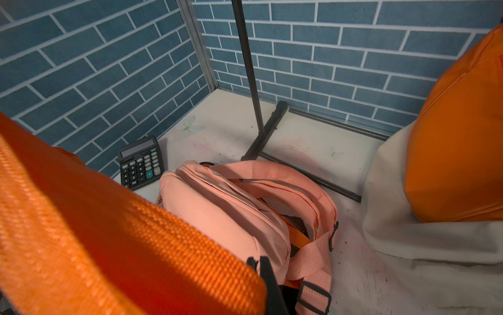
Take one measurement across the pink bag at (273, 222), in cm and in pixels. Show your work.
Physical span ≈ 28.1 cm
Opposite edges: (194, 161), (330, 266)
Span in pixels = √((330 − 194)² + (266 − 161)²) = 172 px
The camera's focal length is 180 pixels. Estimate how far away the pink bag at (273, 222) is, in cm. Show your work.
Depth = focal length × physical span ÷ span in pixels = 180 × 28.1 ÷ 172 = 29.4 cm
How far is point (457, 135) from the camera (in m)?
0.25
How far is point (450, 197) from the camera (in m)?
0.24
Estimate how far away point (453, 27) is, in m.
0.31
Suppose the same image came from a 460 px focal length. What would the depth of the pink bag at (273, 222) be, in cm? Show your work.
Depth = focal length × physical span ÷ span in pixels = 460 × 28.1 ÷ 172 = 75.2 cm
